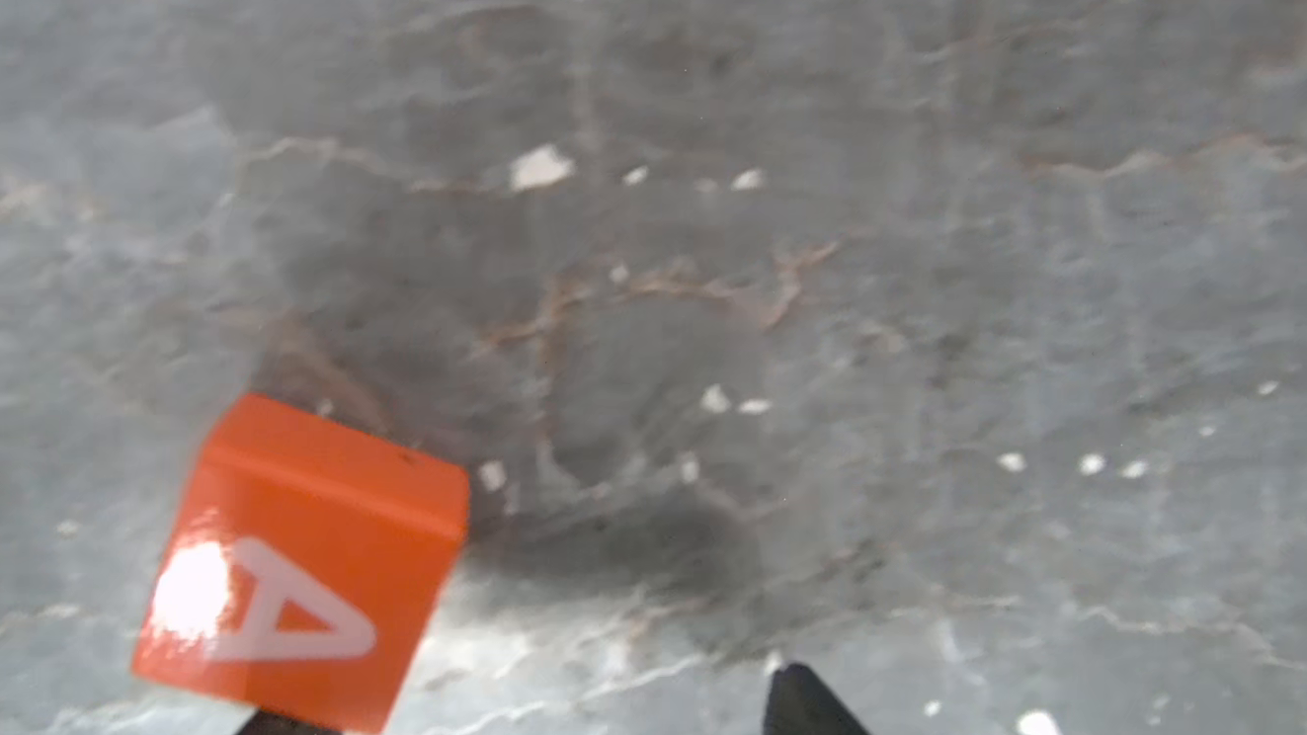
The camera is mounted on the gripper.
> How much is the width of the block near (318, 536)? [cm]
2.9 cm
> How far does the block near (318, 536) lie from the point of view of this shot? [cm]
7.3 cm
